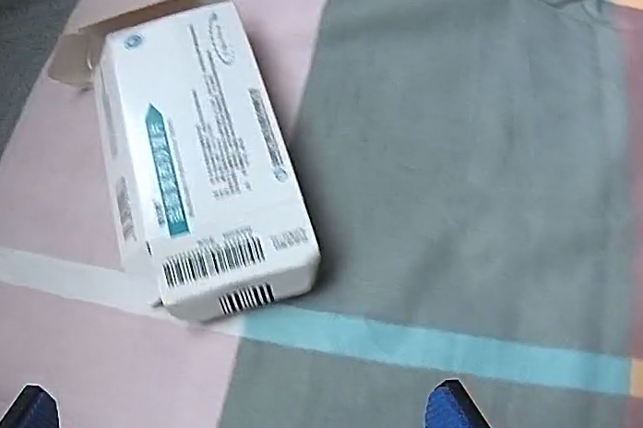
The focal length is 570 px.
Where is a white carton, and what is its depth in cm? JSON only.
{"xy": [213, 222], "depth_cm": 21.0}
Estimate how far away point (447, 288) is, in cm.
20.9
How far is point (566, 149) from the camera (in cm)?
22.0
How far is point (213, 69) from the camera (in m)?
0.231
